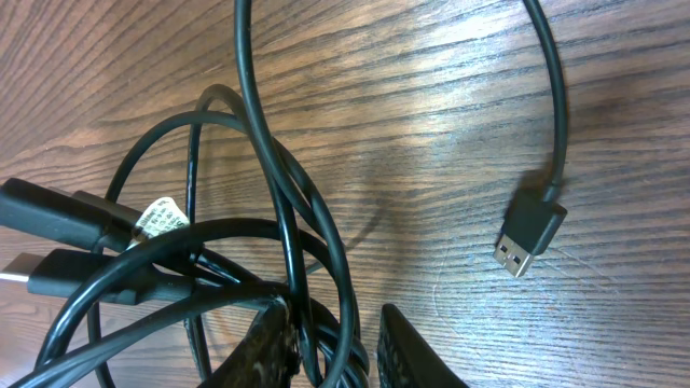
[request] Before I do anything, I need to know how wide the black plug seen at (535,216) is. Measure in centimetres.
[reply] 1.6cm
